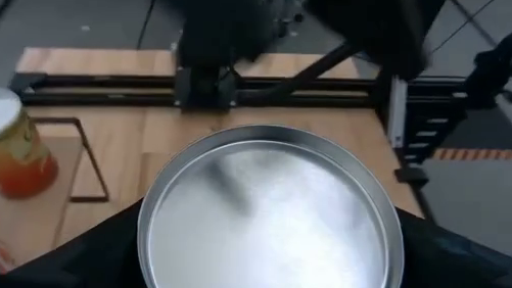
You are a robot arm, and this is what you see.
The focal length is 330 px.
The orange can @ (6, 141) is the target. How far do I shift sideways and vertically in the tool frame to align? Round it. The alignment correction needed for the orange can @ (6, 141) in the tool frame is 22 cm to the left and 3 cm down.
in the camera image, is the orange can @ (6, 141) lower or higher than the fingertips In the camera image, the orange can @ (6, 141) appears higher than the fingertips.
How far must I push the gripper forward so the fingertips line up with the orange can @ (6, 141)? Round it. The orange can @ (6, 141): 19 cm.
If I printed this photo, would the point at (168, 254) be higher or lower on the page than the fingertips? The point at (168, 254) is lower in the photo.
